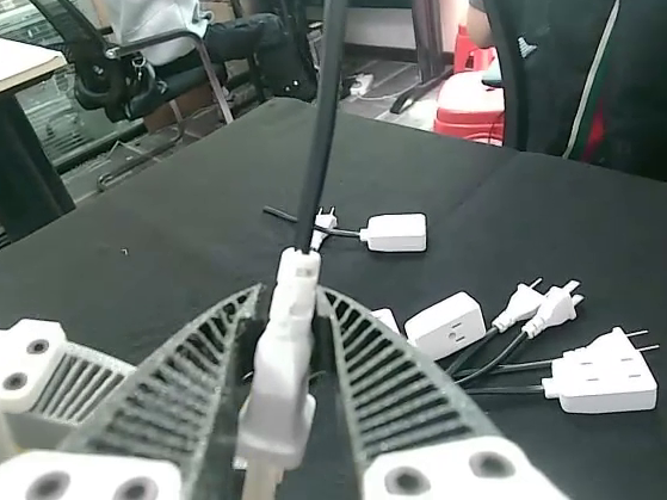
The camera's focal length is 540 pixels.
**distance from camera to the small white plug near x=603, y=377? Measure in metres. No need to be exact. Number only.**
0.30

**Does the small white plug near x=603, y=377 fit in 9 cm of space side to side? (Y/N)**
Y

